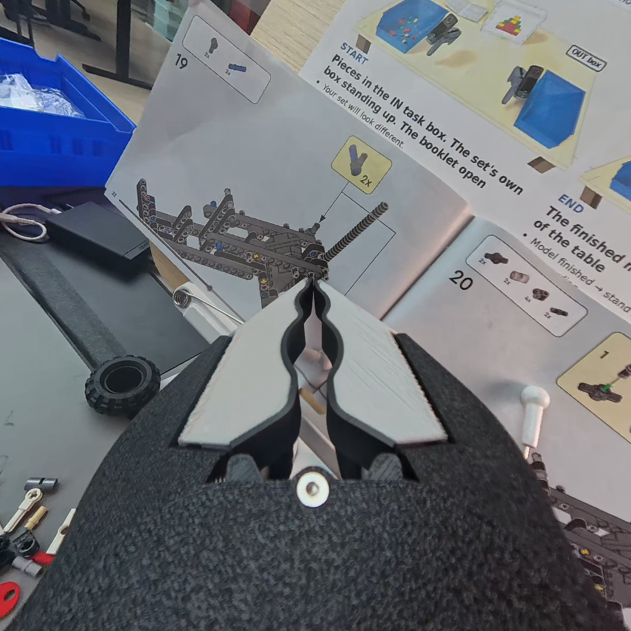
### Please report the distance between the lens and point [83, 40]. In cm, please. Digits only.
263.7

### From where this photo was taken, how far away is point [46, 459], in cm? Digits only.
21.5

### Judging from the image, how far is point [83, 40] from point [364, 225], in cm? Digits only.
426.3

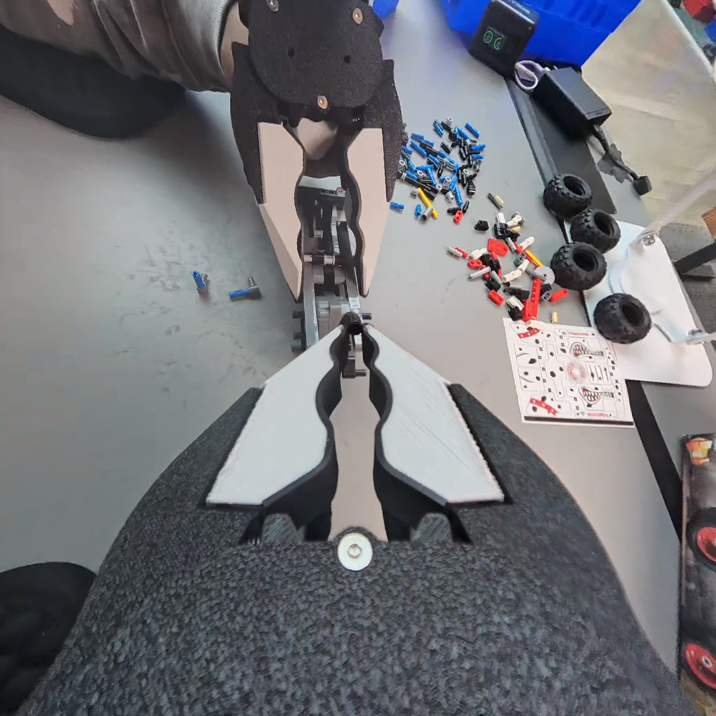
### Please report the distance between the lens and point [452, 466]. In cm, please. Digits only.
7.1

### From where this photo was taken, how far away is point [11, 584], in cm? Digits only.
15.3

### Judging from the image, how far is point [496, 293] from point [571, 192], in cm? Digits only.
17.8

